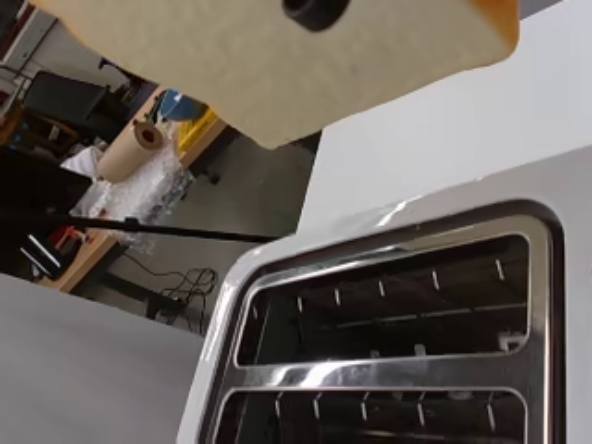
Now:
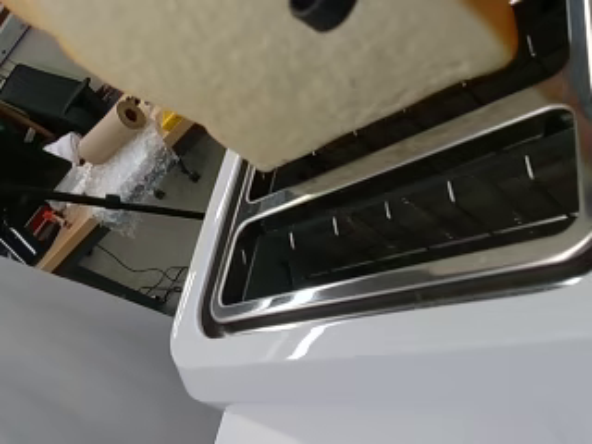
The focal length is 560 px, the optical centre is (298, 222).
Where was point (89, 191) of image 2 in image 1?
[109, 209]
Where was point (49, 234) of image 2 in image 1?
[71, 248]
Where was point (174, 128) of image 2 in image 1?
[191, 149]
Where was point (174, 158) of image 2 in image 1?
[191, 178]
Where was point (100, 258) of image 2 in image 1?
[123, 261]
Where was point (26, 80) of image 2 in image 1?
[48, 86]
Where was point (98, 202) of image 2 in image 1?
[117, 226]
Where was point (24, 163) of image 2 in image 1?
[46, 182]
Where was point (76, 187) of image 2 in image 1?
[97, 203]
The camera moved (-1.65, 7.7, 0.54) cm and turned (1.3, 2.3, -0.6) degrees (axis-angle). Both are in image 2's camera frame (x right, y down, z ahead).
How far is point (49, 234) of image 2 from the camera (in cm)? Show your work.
Match in image 1: (71, 248)
Lens distortion: small
Without the rotation = (71, 248) rotated by (-1.3, -2.3, 0.6) degrees = (44, 259)
Shift in y = 259 - 234 = 25 px
Pixels from centre = 259 - 222 = 37 px
Depth = (focal length * move down - pixels from centre * move ahead) / shift = (560 * 7.7 - 37 * 0.54) / 25 = (4312 - 19.98) / 25 = 4292.02 / 25 = 171.7 cm
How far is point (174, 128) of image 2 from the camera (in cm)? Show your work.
Match in image 1: (191, 149)
Lens distortion: small
Without the rotation = (191, 149) rotated by (-1.3, -2.3, 0.6) degrees = (169, 160)
Shift in y = 160 - 128 = 32 px
Pixels from centre = 160 - 222 = -62 px
Depth = (focal length * move down - pixels from centre * move ahead) / shift = (560 * 7.7 - (-62) * 0.54) / 32 = (4312 - (-33.48)) / 32 = 4345.48 / 32 = 135.8 cm
